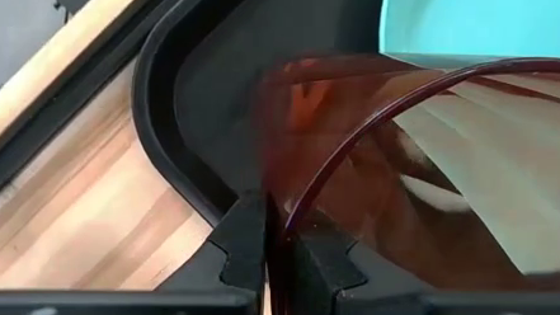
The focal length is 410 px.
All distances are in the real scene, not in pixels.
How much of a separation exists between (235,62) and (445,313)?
9.06 inches

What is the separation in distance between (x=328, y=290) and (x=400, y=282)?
0.01m

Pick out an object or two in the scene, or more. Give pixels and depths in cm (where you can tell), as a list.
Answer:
- tray (194, 70): 24.9 cm
- cup (461, 170)

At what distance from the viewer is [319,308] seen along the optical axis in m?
0.07

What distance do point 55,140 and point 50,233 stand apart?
59 mm

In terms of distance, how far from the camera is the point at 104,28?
22.6 centimetres

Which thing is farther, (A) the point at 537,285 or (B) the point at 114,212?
(B) the point at 114,212

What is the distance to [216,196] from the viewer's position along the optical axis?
0.25 metres

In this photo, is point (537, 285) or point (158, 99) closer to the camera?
point (537, 285)

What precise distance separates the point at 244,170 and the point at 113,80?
0.10 meters

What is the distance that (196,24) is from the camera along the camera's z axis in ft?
0.77

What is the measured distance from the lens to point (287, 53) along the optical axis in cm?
25.6

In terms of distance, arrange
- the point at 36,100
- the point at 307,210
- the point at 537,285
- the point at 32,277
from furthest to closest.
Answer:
the point at 32,277, the point at 36,100, the point at 537,285, the point at 307,210

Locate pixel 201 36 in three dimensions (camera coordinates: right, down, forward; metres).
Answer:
(-0.048, -0.074, 0.244)

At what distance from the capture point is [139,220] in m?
0.25

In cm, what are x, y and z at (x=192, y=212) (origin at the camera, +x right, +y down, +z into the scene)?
(-5.5, 3.5, 25.6)

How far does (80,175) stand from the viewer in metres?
0.25

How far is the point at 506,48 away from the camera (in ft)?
0.88
